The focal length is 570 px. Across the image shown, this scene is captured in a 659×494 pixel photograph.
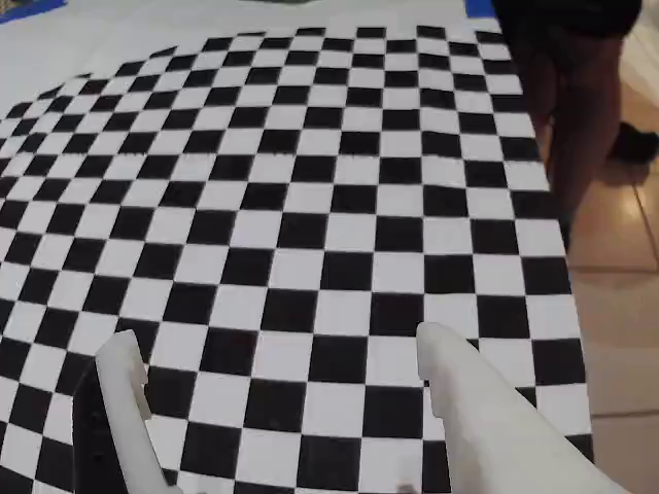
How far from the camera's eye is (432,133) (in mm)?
280

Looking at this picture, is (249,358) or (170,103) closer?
(249,358)

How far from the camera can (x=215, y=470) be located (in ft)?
0.546

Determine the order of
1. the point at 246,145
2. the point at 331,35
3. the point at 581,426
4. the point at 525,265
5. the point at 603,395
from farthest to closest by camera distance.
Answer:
the point at 603,395 → the point at 331,35 → the point at 246,145 → the point at 525,265 → the point at 581,426

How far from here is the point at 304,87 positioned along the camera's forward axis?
306 mm

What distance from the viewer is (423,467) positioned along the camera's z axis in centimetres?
17.0

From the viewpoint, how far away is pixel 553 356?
0.198 meters

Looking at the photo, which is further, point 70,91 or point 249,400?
point 70,91

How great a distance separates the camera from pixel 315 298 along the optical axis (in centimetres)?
21.4

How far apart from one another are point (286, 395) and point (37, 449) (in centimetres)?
10.3

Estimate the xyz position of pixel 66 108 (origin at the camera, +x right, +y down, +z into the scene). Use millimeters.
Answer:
(-193, -86, 300)

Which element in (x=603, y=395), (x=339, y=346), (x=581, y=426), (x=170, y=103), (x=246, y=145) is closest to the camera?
(x=581, y=426)

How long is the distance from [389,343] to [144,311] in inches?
3.82

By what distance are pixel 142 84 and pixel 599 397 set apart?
105.2 centimetres

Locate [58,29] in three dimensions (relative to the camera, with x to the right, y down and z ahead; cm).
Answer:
(-27.4, -18.8, 38.5)

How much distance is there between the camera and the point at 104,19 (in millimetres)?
388

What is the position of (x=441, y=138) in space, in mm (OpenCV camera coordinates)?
(35, -52, 278)

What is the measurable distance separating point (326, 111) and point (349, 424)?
0.171 metres

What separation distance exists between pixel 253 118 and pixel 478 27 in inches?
7.00

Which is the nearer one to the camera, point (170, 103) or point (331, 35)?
point (170, 103)

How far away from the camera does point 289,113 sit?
0.951ft

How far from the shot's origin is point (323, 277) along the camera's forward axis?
22.1 centimetres
